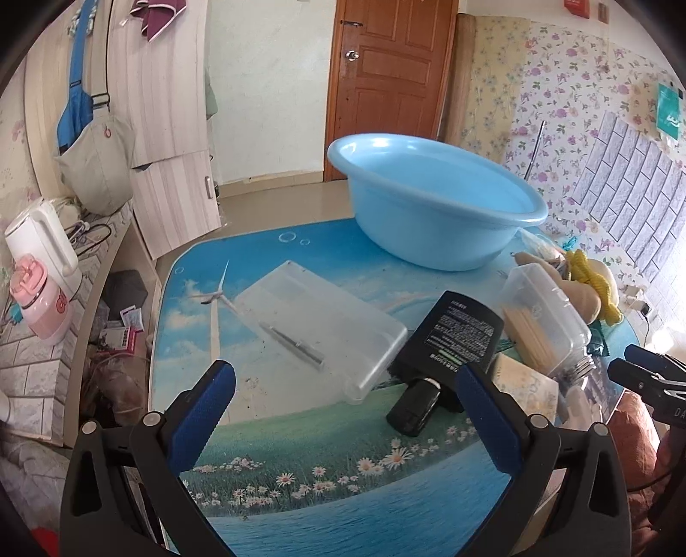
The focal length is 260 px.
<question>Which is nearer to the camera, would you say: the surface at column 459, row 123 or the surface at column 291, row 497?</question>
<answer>surface at column 291, row 497</answer>
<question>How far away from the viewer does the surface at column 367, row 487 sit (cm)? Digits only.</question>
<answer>11.8</answer>
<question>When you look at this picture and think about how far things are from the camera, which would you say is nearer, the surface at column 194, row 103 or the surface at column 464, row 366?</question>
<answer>surface at column 464, row 366</answer>
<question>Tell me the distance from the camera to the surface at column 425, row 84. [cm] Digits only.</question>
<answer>136.5</answer>
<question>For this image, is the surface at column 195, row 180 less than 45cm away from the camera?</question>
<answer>No.</answer>
